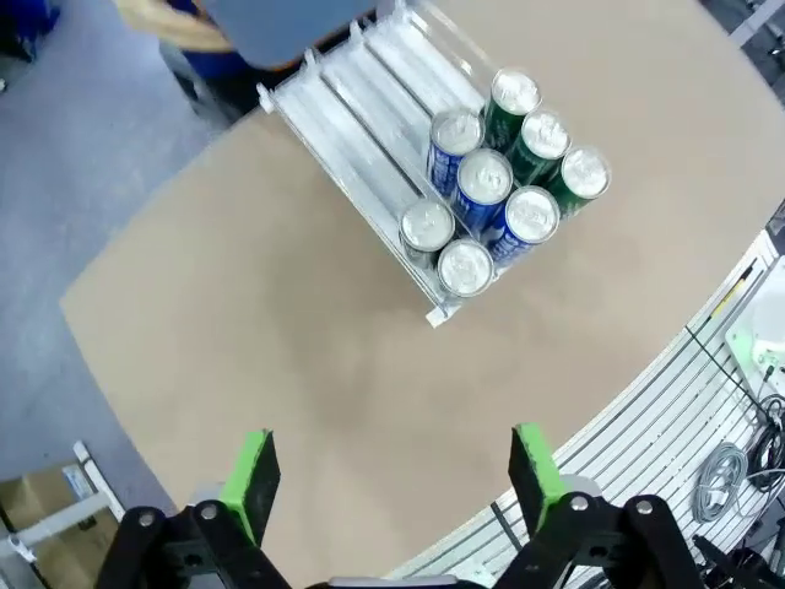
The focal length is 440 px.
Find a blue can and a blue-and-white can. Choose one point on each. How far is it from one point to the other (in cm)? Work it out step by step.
Blue can: pixel (528, 221), depth ≈ 38.5 cm
Blue-and-white can: pixel (483, 171), depth ≈ 39.0 cm
Difference across the image ≈ 6.1 cm
Depth difference = 39.0 - 38.5 = 0.5 cm
Distance = sqrt(difference across the image^2 + depth difference^2) = sqrt(6.1^2 + 0.5^2) = 6.1 cm
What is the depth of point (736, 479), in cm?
60.9
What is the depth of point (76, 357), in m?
1.438
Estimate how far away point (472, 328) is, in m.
0.524
